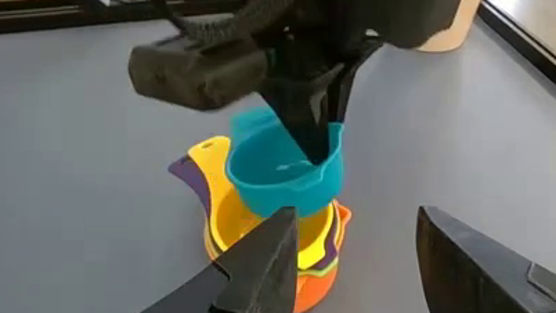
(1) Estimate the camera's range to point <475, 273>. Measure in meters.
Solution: 0.075 meters
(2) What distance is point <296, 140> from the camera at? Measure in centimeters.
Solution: 25.3 centimeters
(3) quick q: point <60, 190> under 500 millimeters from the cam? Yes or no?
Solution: yes
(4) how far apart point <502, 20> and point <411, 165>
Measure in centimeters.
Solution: 32.7 centimeters
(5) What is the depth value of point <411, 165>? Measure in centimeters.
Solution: 39.8 centimeters
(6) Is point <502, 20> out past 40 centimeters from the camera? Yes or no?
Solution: yes
